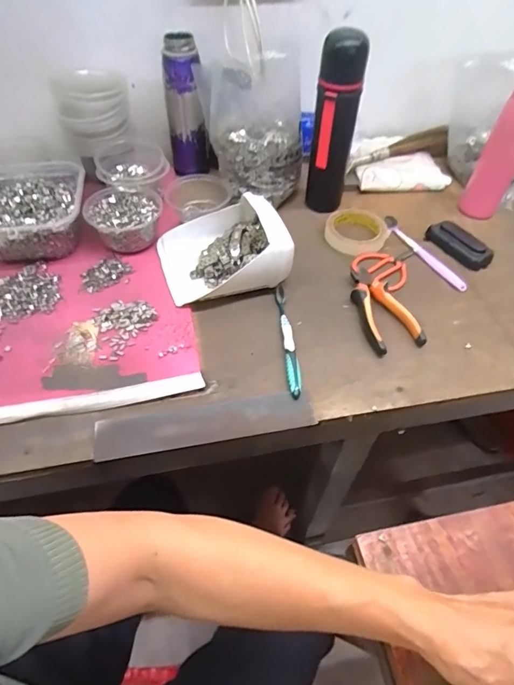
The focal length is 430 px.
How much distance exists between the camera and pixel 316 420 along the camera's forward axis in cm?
49.7

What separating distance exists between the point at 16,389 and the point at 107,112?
1.425 ft

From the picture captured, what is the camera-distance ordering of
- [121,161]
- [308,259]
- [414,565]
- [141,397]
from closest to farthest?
[414,565] → [141,397] → [308,259] → [121,161]

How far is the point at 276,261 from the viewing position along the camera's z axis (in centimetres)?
57.1

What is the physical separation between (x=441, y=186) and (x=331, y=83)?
0.318m

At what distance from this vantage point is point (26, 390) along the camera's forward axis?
50.3 cm

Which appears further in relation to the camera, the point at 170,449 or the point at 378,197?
the point at 378,197

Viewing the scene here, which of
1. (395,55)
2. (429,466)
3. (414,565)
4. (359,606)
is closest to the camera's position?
(359,606)

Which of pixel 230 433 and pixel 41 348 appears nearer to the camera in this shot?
pixel 230 433

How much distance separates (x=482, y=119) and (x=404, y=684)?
0.877 meters

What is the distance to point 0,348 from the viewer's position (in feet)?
1.764

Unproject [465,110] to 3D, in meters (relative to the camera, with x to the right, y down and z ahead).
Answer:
(0.379, -0.424, 0.777)

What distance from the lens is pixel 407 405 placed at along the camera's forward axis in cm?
51.4

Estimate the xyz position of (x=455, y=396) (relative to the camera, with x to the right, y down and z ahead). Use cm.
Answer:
(24.2, 6.5, 52.1)

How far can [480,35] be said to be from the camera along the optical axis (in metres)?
0.822

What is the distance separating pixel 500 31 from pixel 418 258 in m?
0.533

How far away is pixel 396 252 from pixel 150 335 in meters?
0.410

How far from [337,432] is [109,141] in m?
0.597

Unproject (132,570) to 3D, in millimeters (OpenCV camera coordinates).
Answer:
(-88, 161, 302)

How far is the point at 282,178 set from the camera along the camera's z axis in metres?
0.707

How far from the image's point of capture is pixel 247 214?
0.662 metres

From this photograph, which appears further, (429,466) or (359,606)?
(429,466)

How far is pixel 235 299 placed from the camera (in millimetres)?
611
